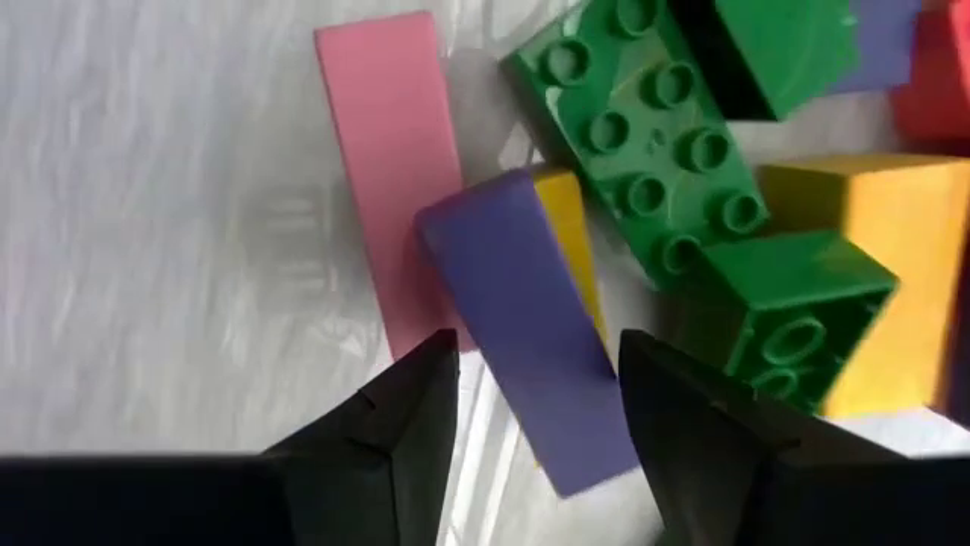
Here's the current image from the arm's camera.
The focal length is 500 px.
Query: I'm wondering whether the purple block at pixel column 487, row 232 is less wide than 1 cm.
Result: no
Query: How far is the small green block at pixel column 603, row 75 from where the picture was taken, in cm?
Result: approx. 10.1 cm
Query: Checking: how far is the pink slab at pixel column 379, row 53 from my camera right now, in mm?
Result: approx. 100 mm
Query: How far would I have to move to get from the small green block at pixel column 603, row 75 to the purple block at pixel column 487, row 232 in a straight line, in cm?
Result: approx. 4.0 cm
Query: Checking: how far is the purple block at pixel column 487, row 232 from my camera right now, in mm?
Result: approx. 98 mm
